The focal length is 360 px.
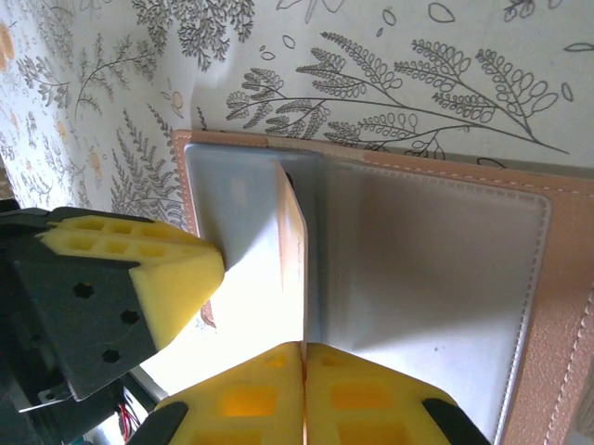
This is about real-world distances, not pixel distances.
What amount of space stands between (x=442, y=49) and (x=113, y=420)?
1.693 ft

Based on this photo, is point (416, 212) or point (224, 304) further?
point (224, 304)

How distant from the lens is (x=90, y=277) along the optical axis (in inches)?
4.58

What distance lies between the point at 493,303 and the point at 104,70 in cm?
22.1

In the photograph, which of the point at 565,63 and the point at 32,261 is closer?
the point at 565,63

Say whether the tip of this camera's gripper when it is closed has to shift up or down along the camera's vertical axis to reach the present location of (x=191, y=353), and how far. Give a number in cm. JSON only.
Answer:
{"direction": "down", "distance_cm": 5.1}

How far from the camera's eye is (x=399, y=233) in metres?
0.104

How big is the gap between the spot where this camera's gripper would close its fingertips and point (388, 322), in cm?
3.6

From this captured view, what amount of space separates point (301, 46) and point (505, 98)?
6.1cm

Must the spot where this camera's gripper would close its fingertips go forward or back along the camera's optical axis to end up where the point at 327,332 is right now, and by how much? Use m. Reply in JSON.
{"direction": "forward", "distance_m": 0.043}

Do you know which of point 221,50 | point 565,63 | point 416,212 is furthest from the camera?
point 221,50

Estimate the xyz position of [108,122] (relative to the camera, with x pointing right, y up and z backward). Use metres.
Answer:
(-0.117, 0.061, -0.220)

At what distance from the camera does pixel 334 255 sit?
0.122 m

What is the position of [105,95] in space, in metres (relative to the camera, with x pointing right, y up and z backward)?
(-0.114, 0.075, -0.211)

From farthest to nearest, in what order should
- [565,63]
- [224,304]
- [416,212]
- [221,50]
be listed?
[224,304] > [221,50] > [416,212] > [565,63]

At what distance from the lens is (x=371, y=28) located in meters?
0.094

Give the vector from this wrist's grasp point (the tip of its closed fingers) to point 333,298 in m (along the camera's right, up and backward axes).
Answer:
(0.011, 0.009, -0.035)

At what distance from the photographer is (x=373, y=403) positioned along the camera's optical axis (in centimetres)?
7.0

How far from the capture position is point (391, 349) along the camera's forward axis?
11.9 centimetres

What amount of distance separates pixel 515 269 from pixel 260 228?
0.276 feet

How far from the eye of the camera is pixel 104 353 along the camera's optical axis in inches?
5.02

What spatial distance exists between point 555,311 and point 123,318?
129 millimetres

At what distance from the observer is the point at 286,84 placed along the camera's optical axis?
119mm

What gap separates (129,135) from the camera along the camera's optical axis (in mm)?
206

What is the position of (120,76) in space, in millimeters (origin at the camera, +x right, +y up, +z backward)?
(-96, 78, -192)

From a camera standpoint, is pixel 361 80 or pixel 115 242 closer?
pixel 361 80
